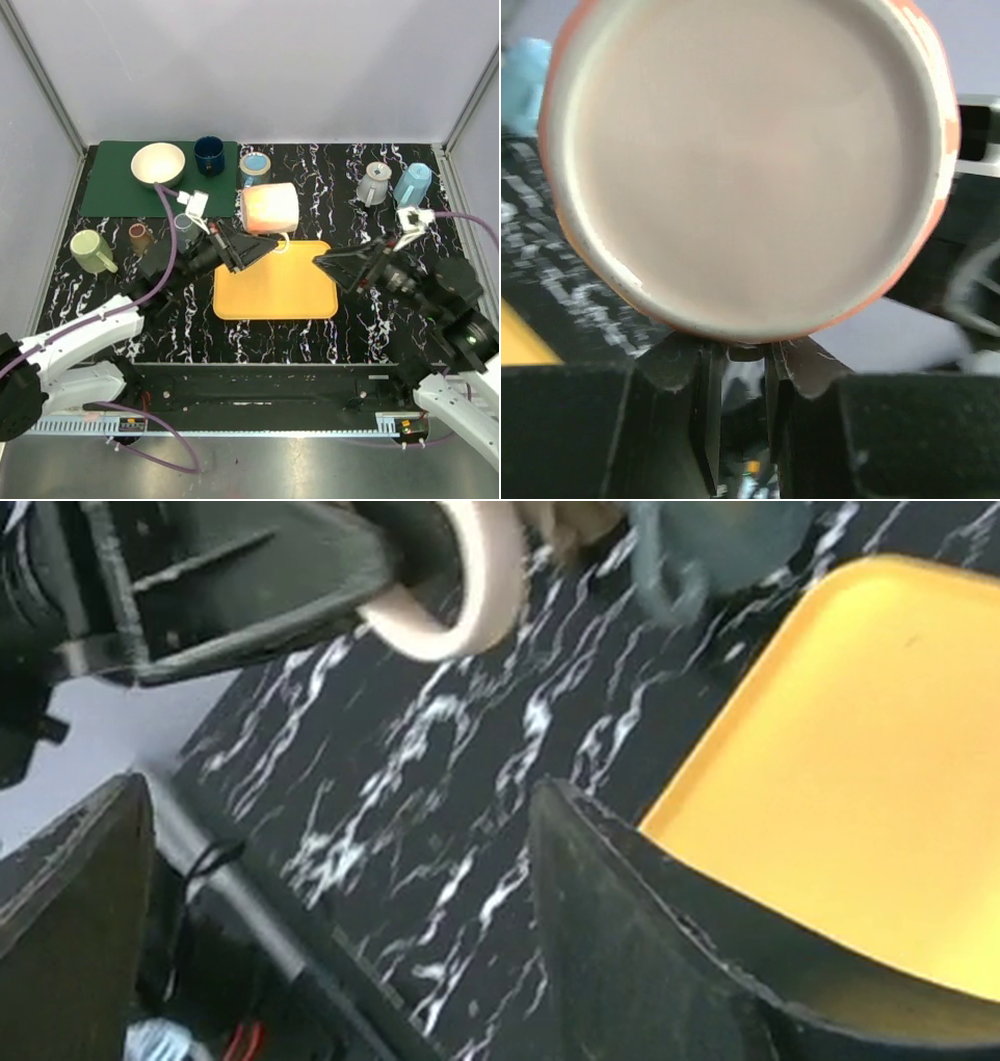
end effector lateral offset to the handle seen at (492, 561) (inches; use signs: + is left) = -1.2
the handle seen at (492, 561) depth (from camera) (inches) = 8.2
